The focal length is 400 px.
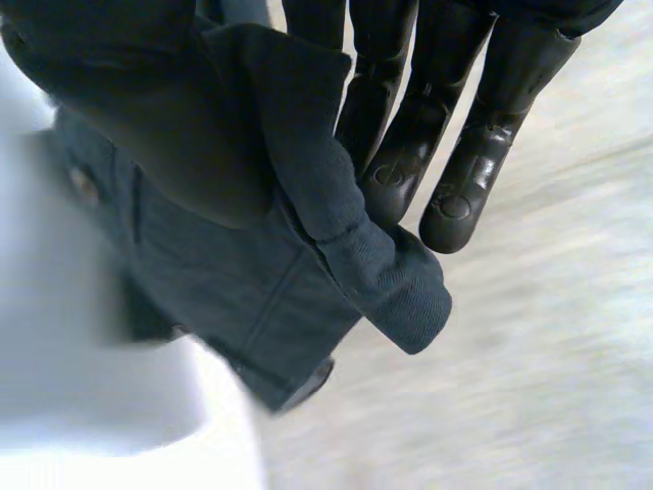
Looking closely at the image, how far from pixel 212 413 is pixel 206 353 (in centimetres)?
8.2

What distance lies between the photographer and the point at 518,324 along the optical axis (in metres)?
0.58

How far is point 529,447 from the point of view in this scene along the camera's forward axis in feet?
1.76

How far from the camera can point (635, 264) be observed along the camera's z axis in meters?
0.56

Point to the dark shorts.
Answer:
[234, 286]

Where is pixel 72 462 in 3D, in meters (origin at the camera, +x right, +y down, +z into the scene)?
(-0.193, 0.171, 0.308)

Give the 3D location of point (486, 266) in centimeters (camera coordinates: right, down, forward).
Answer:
(24.6, 3.8, 60.5)

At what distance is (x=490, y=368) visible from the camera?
0.57 meters

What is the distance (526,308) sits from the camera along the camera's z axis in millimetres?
579

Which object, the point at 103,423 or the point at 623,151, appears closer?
the point at 103,423

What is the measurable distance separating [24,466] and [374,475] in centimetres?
44.4

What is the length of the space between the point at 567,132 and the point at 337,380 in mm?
527

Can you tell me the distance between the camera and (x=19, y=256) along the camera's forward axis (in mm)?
318

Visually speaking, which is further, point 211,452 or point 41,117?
point 211,452

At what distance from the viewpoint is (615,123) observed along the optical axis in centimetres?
61.2

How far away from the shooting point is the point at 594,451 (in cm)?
52.2

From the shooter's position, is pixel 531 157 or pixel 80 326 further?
pixel 531 157

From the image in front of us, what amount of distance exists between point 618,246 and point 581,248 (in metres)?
0.05
